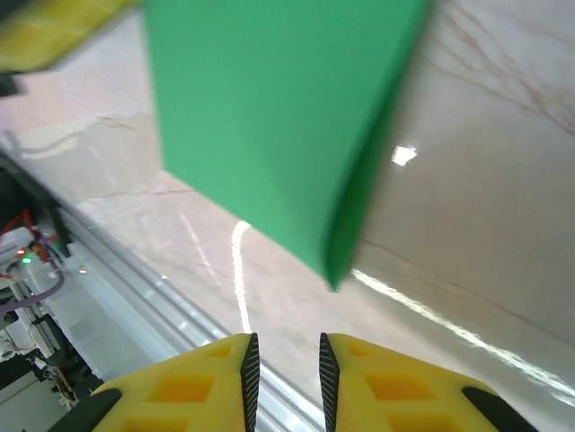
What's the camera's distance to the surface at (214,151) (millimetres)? About 122 millimetres.
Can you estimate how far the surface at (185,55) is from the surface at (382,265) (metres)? roughly 0.087 metres
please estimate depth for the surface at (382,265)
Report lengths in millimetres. That's 94 millimetres.
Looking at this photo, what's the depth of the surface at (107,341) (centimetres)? The surface at (107,341) sits about 45.4 centimetres away.
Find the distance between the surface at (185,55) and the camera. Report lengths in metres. It's roughly 0.110 metres from the lens.
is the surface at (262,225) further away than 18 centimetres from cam no
